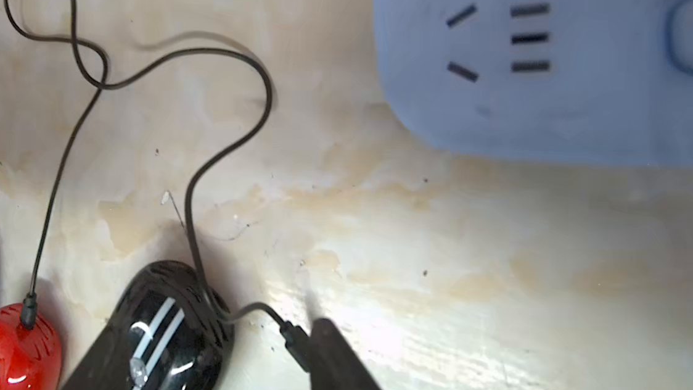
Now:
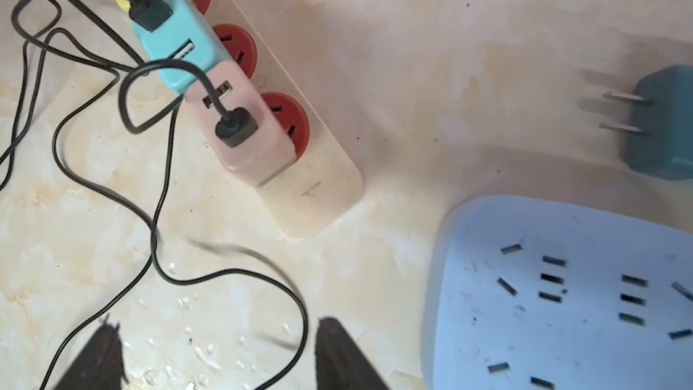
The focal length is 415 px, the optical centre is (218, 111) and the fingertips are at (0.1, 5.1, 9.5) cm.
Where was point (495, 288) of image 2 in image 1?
out of view
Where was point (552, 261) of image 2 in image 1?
out of view
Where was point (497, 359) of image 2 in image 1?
[458, 5]
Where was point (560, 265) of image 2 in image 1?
out of view
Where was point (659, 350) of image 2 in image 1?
out of view
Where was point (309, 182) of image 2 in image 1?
out of view
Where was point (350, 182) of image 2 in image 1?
out of view
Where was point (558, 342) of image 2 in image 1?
out of view
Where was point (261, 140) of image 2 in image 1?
out of view
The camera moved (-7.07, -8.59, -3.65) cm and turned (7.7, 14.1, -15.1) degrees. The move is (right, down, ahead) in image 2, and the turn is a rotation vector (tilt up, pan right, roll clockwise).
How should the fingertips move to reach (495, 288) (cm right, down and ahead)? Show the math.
In image 1: out of view, so can't triangulate
Depth ≈ 16.5 cm
Right of the camera ≈ 11.1 cm
Down from the camera ≈ 6.6 cm
Offset = (right, down, depth) - fingertips = (11.1, 6.6, 16.5) - (0.1, 5.1, 9.5) = (11.0, 1.5, 7.0) cm
Between the fingers? no
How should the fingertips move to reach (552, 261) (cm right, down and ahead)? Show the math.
In image 1: out of view, so can't triangulate
Depth ≈ 16.2 cm
Right of the camera ≈ 13.1 cm
Down from the camera ≈ 5.5 cm
Offset = (right, down, depth) - fingertips = (13.1, 5.5, 16.2) - (0.1, 5.1, 9.5) = (13.0, 0.4, 6.7) cm
Between the fingers? no
